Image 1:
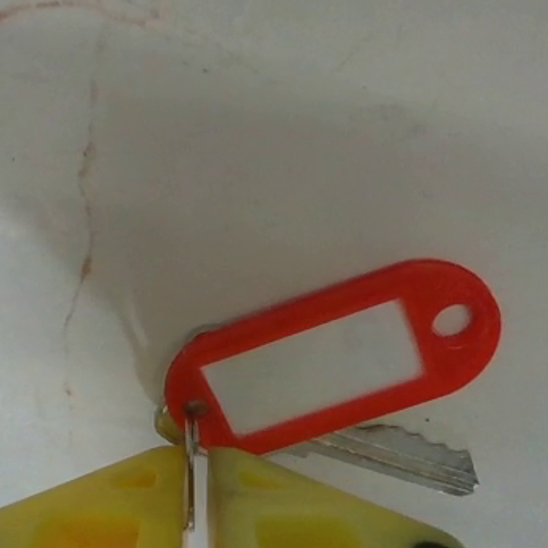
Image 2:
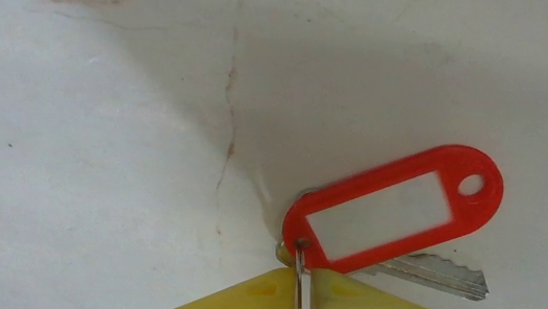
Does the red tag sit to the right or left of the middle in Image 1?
Right
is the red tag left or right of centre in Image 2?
Right
